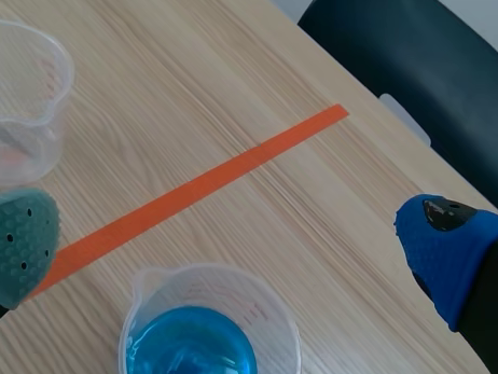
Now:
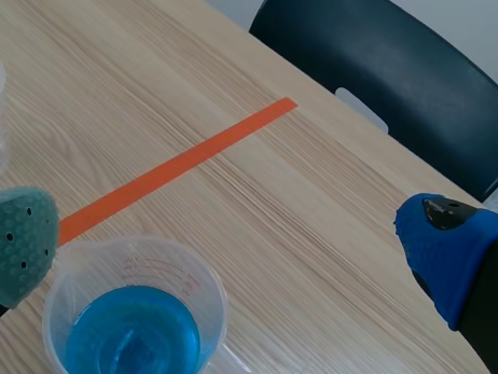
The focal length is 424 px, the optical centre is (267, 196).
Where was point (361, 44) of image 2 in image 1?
[414, 53]
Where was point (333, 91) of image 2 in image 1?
[379, 96]
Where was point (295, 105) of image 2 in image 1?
[347, 113]
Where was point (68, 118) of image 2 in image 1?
[120, 109]
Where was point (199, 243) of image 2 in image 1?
[250, 257]
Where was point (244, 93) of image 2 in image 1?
[296, 96]
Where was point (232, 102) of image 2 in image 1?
[284, 105]
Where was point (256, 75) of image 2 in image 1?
[308, 77]
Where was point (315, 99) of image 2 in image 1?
[366, 108]
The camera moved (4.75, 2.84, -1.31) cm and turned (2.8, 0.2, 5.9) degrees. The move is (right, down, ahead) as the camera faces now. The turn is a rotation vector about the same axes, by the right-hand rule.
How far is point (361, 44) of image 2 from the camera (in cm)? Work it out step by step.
In image 1: (414, 53)
Lens distortion: small
With the camera's turn undone = (414, 53) rotated by (-2.8, -0.2, -5.9) degrees = (396, 62)
Disparity in x = 396 − 361 = 35 px
Pixels from centre = 396 − 267 = 129 px
Depth = (focal length × move right − pixels from centre × move ahead) / disparity = (424 × 4.75 − 129 × (-1.31)) / 35 = (2014 − (-168.99)) / 35 = 2182.99 / 35 = 62.4 cm
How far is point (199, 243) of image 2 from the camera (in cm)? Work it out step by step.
In image 1: (250, 257)
Lens distortion: small
With the camera's turn undone = (250, 257) rotated by (-2.8, -0.2, -5.9) degrees = (256, 280)
Disparity in x = 256 − 199 = 57 px
Pixels from centre = 256 − 267 = -11 px
Depth = (focal length × move right − pixels from centre × move ahead) / disparity = (424 × 4.75 − (-11) × (-1.31)) / 57 = (2014 − 14.41) / 57 = 1999.59 / 57 = 35.1 cm
